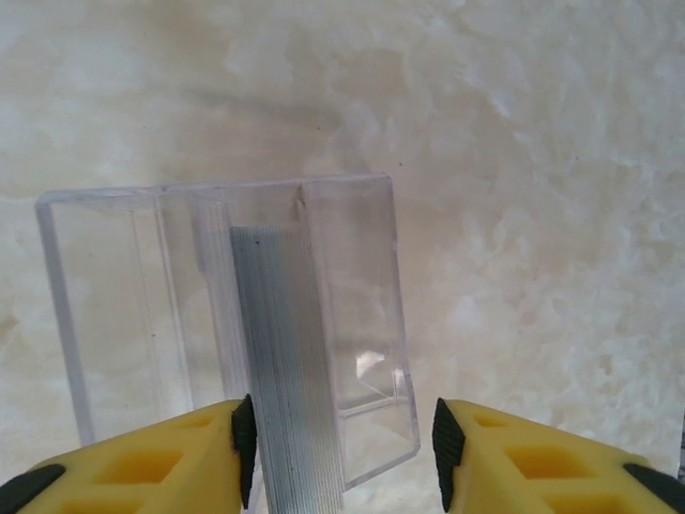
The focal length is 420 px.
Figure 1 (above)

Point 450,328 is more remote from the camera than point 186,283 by 0.04 m.
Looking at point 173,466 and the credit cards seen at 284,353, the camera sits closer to point 173,466.
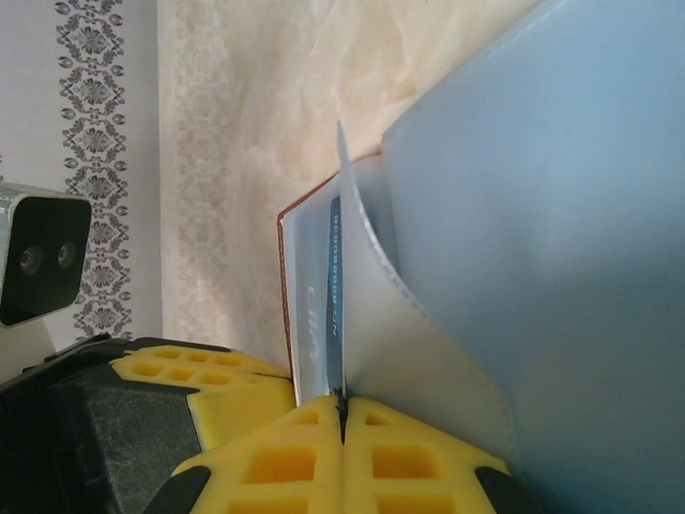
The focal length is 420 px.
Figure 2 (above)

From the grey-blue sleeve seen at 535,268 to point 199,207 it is 0.28 m.
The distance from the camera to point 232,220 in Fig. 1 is 0.17 m.
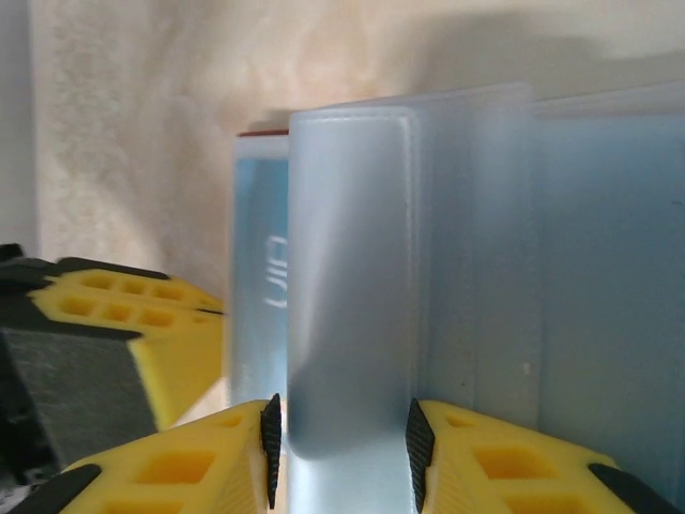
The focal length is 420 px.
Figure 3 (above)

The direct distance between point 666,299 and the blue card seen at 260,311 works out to 0.10 m.
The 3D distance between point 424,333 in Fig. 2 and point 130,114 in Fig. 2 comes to 0.59 m.
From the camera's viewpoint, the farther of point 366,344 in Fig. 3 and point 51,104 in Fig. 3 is point 51,104 in Fig. 3.
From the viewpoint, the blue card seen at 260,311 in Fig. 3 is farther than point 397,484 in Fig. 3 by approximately 0.04 m.
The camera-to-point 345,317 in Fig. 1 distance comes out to 0.19 m.
